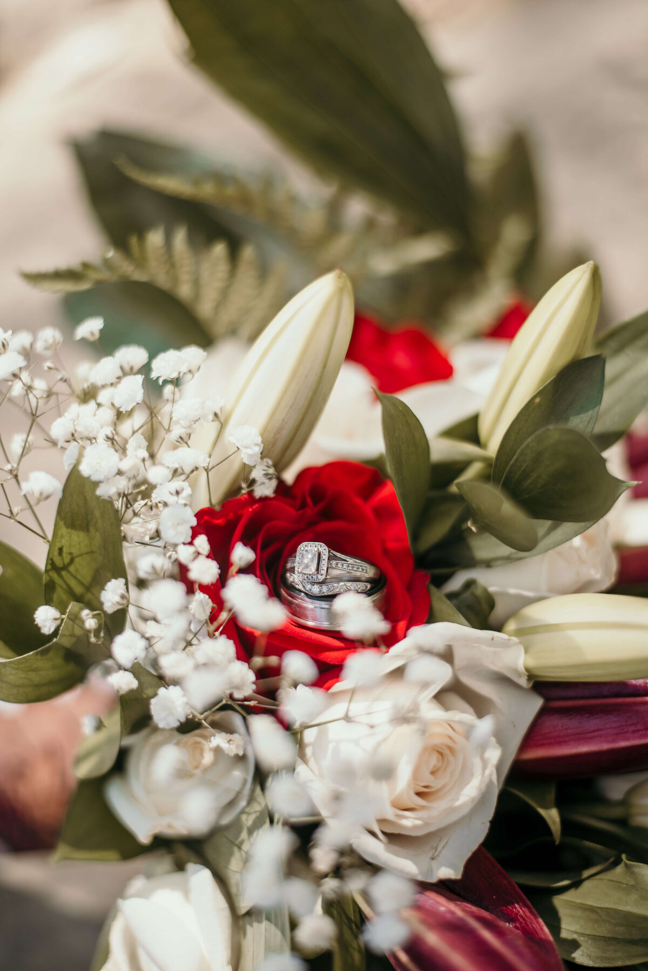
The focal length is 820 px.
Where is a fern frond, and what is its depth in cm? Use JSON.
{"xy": [186, 278], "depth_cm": 23.5}
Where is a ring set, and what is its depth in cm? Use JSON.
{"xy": [325, 584], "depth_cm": 16.4}
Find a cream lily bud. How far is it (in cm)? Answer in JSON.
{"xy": [281, 384], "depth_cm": 17.4}
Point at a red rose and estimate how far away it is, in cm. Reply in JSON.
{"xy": [331, 523], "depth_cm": 17.7}
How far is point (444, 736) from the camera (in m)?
0.167
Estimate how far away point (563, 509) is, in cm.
17.0
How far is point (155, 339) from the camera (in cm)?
26.7
